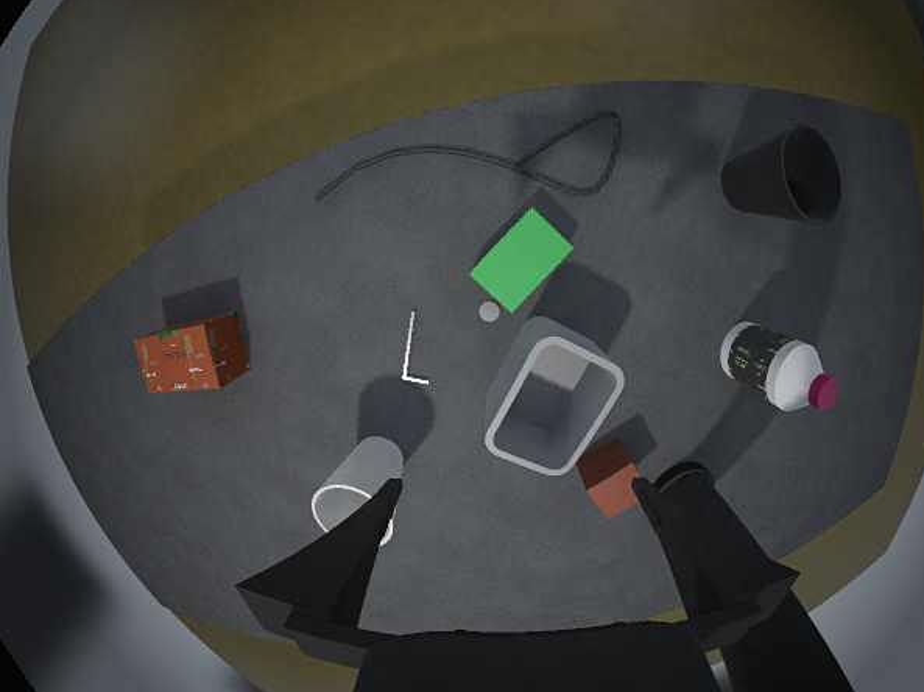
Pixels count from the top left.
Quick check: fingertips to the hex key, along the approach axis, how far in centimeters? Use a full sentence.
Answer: Ignoring sideways offset, the hex key is ahead of the fingertips along the approach axis by 18.9cm.
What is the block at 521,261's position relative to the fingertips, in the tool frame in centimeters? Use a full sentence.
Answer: To touch the block at 521,261, the robot must shift its gripper 0.9cm right, 9.1cm up and 16.1cm forward.
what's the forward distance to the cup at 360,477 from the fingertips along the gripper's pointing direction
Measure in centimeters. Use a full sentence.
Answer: The along-axis distance from the fingertips to the cup at 360,477 works out to 11.0cm.
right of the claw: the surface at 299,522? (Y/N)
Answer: N
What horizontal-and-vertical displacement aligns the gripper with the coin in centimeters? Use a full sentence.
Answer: The end effector points straight at the coin after shifting 1.7cm left and 4.5cm up.
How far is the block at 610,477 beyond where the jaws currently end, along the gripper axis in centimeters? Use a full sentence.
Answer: The approach-axis offset between the TCP and the block at 610,477 is 14.8cm.
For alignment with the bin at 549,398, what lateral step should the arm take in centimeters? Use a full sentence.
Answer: Compared with the fingertips, the bin sits off to the side by 4.0cm right.
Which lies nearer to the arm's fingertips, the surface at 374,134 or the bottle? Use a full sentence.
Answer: The hand is nearer to either the surface at 374,134 or the bottle, and that one is the bottle.
